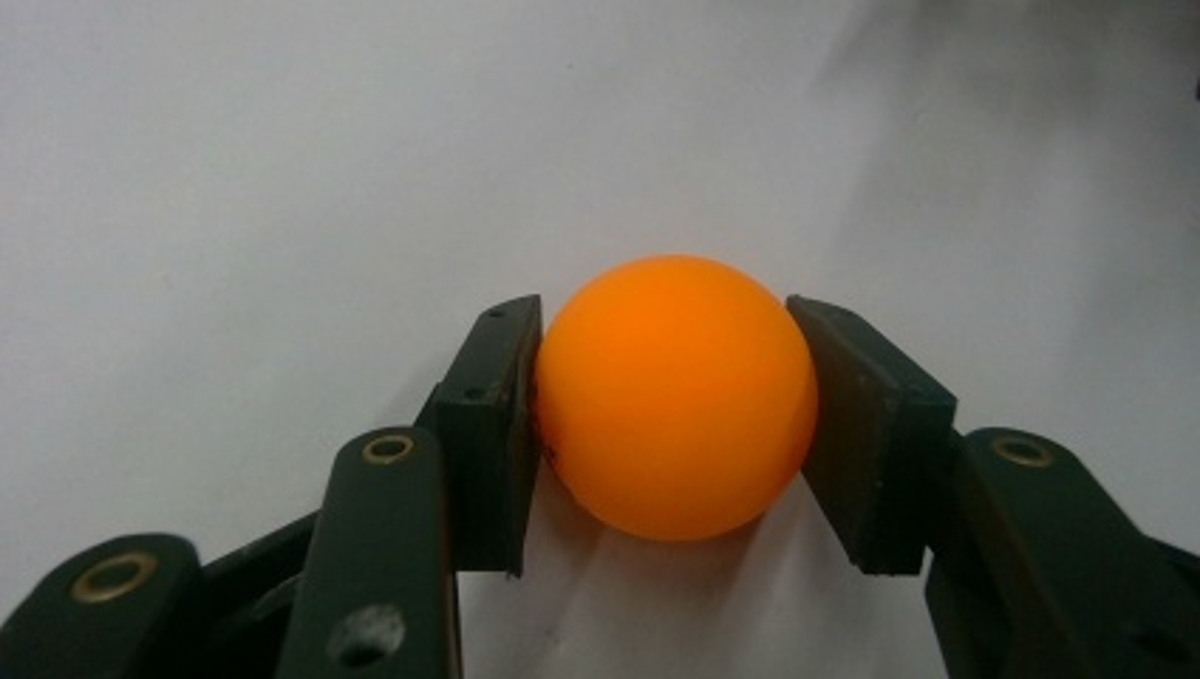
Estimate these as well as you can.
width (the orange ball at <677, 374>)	1.3 in
